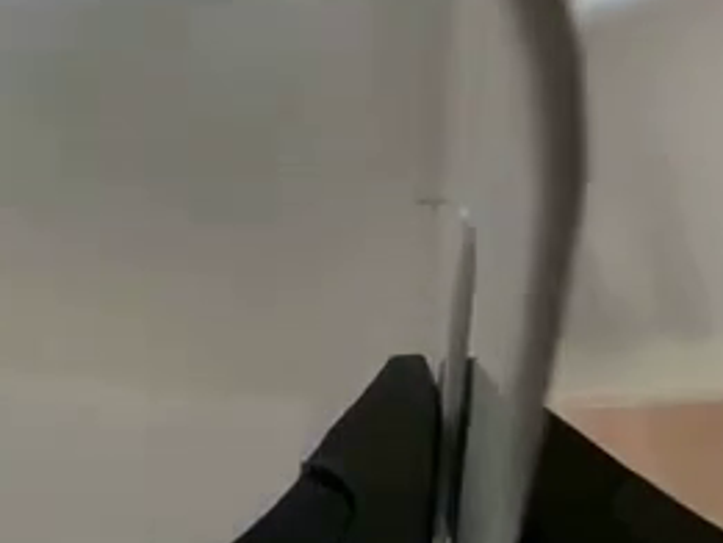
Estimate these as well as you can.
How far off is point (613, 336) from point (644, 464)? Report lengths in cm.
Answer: 5.5 cm.
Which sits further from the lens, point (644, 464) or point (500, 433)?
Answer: Point (644, 464).
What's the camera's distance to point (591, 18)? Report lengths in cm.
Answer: 34.0 cm.
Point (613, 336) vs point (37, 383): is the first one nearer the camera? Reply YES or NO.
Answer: NO.
